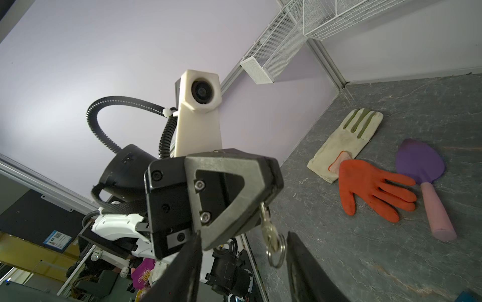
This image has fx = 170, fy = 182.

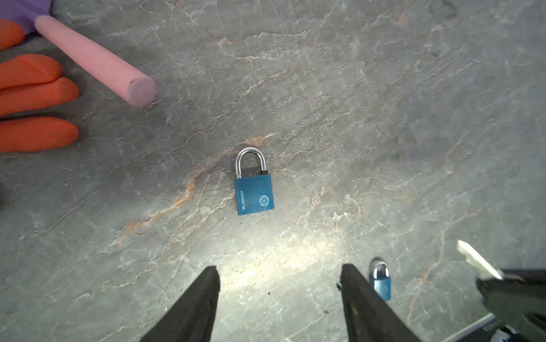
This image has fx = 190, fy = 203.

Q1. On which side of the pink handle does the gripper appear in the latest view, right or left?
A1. right

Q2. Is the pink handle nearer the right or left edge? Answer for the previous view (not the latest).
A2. right

